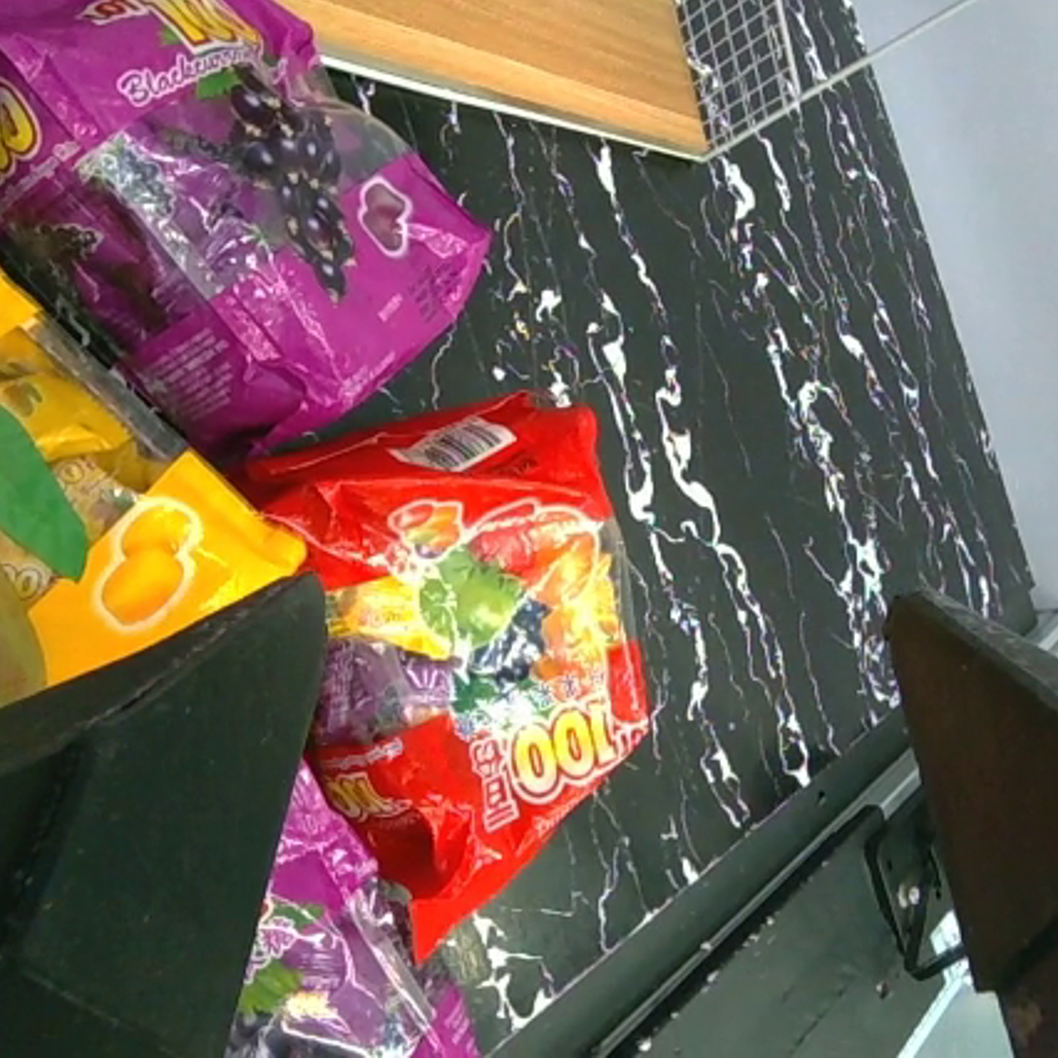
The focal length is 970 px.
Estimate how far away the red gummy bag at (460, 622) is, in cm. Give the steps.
True span ≈ 16.2 cm
Opposite edges: (415, 420), (517, 871)
Span in the image = sqrt((517 - 415)^2 + (871 - 420)^2) = 462 px
Depth = focal length * true span / span in the image = 970 * 16.2 / 462 = 34.0 cm
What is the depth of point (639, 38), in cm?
55.9
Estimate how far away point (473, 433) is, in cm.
36.0
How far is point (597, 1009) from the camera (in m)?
0.408
